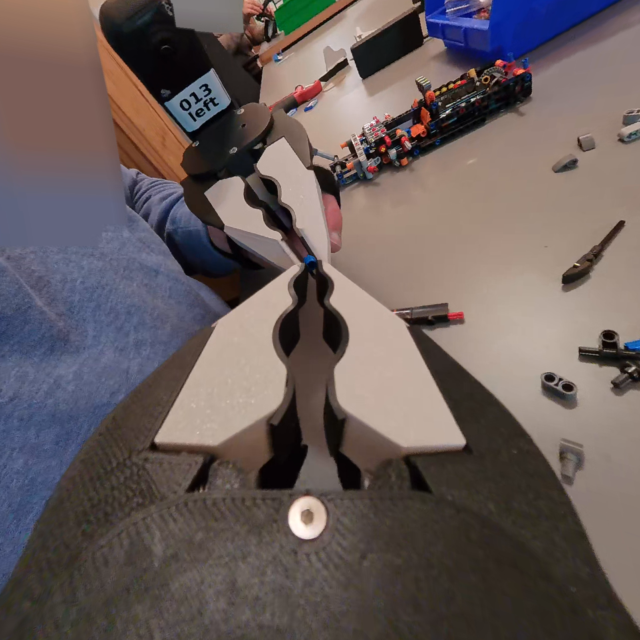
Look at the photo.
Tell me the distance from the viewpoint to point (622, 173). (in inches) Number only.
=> 8.9
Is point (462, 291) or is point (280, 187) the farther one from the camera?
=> point (462, 291)
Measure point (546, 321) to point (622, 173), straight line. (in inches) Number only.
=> 5.4
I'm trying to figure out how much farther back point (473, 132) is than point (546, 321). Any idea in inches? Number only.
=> 5.6
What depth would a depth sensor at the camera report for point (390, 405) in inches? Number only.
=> 2.9
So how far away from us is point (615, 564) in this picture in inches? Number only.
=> 5.3
